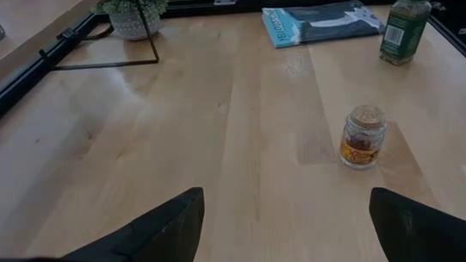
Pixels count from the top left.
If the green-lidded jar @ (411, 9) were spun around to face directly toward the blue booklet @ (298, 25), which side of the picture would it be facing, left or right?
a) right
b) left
b
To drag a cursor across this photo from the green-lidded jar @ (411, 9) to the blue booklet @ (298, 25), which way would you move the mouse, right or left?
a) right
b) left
b
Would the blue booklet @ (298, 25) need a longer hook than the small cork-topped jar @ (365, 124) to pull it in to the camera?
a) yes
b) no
a
